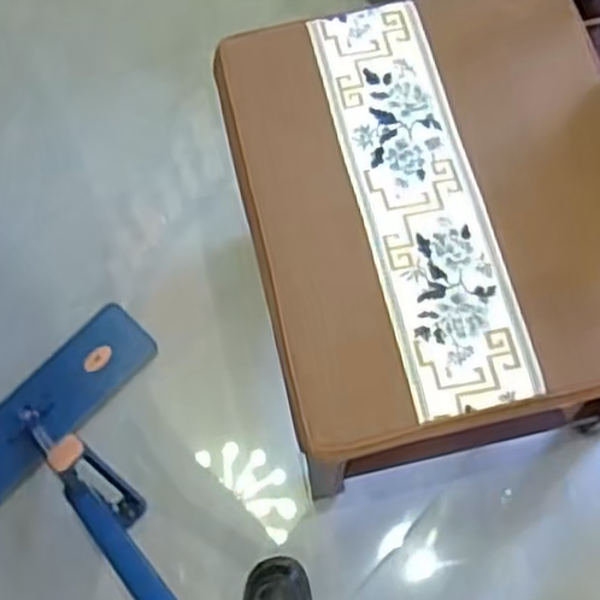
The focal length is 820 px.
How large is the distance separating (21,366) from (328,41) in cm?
70.5

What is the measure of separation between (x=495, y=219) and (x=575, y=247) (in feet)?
0.250

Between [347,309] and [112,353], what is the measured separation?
1.884 feet

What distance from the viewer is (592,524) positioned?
116.4cm

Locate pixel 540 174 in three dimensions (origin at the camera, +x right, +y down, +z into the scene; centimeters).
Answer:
(22.6, -11.9, 78.0)

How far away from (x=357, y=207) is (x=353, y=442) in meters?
0.226

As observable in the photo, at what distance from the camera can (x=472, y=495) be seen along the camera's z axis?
1.177 metres

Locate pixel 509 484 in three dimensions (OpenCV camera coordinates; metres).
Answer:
(0.294, 0.260, 1.171)

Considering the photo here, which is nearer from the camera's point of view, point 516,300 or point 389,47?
point 516,300

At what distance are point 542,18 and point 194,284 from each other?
2.134 feet

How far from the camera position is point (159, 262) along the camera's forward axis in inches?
50.55

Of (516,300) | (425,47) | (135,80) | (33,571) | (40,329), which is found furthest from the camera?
(135,80)

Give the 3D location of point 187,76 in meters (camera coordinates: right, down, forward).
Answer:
(-0.190, -0.377, 1.381)

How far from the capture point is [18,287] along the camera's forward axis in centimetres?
128.1

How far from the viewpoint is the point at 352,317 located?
74.7cm

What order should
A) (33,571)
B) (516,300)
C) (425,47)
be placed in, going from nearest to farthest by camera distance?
(516,300) < (425,47) < (33,571)

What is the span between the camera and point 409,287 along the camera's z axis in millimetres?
762

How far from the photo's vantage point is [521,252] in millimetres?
765

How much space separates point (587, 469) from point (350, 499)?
1.105 feet

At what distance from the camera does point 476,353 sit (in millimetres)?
738

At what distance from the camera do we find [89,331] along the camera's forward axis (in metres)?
1.231

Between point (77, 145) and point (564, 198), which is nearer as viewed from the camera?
point (564, 198)

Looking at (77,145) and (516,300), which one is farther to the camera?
(77,145)
